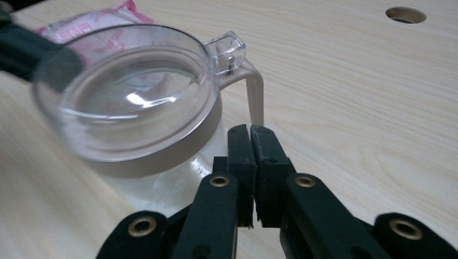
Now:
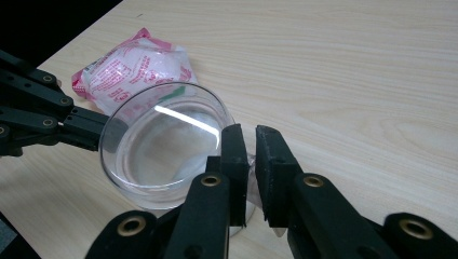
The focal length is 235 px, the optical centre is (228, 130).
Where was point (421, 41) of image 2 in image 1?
[417, 72]
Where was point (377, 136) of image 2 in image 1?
[353, 162]
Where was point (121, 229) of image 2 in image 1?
on the gripper
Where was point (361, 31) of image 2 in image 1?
[357, 50]
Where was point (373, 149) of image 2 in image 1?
[346, 176]
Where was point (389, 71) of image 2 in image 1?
[379, 96]
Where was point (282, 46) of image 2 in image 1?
[272, 49]
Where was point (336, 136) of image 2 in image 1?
[308, 154]
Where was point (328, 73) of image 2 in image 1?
[315, 85]
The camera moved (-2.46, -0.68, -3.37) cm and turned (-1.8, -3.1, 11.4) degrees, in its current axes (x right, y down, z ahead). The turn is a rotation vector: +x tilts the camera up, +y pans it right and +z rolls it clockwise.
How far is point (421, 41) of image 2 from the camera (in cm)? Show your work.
Same point in image 1: (417, 72)
Lens distortion: small
Without the rotation = (417, 72) rotated by (1.8, 3.1, -11.4) degrees = (424, 22)
Parallax in y = 22 - 41 = -19 px
Pixels from centre = 22 - 130 = -108 px
Depth = (focal length * move down - pixels from centre * move ahead) / parallax = (235 * (-0.68) - (-108) * (-3.37)) / (-19) = (-159.8 - 363.96) / (-19) = -523.76 / (-19) = 27.6 cm
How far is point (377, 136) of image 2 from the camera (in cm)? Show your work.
Same point in image 1: (353, 162)
Lens distortion: small
Without the rotation = (353, 162) rotated by (1.8, 3.1, -11.4) degrees = (373, 128)
Parallax in y = 128 - 136 = -8 px, too small to triangulate
Depth: about 21.4 cm
